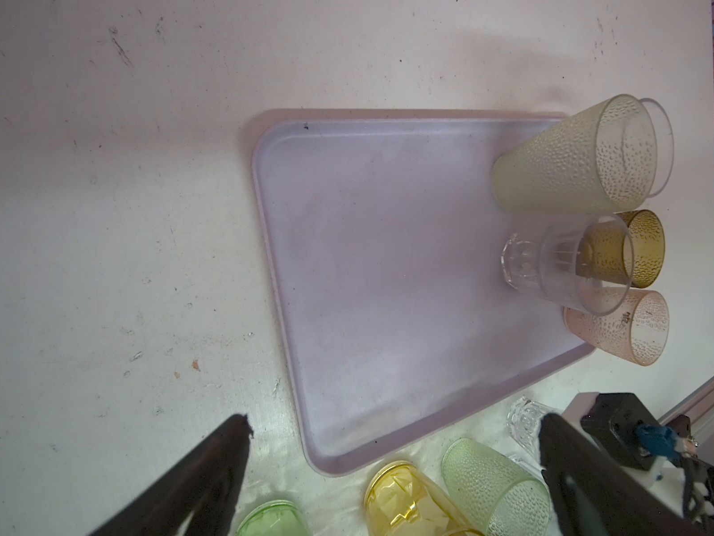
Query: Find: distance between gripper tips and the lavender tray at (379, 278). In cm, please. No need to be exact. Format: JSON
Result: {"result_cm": 18}
